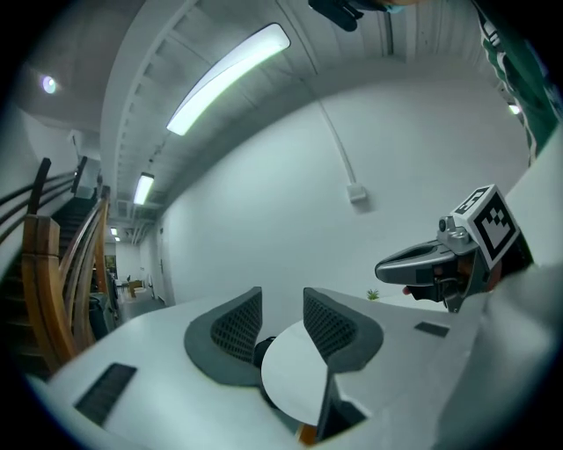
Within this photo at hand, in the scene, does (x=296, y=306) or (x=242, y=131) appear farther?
(x=242, y=131)

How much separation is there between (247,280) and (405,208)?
1189mm

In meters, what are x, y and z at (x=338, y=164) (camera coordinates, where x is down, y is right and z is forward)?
(-0.358, 0.342, 0.745)

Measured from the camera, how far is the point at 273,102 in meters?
1.071

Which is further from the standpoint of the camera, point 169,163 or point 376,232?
point 169,163

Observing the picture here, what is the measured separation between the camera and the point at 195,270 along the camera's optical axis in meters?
1.483

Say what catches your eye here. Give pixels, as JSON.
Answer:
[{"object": "table", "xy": [295, 373]}]

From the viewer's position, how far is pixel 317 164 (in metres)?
0.812

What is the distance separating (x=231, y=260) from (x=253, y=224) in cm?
41.6

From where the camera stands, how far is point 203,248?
1.394m

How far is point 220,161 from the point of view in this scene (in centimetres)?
137.9

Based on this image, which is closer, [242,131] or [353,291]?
[353,291]

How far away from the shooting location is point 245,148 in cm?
117.7

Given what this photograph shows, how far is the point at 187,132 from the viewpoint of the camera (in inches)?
48.68

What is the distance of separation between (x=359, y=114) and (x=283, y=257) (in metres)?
1.120

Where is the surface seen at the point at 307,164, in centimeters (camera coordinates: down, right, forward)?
(-39.3, 16.7, 84.7)

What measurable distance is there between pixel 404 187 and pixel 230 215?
1318mm

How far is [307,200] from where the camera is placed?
83.0 cm
